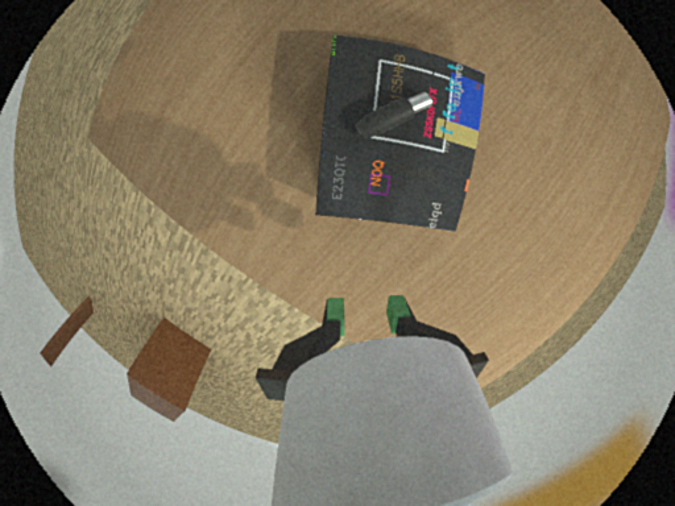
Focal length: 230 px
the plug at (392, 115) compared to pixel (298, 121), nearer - The plug at (392, 115).
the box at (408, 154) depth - 0.116 m.
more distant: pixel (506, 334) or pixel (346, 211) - Pixel (506, 334).
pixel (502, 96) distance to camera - 0.120 m.
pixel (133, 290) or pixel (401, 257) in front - Pixel (401, 257).
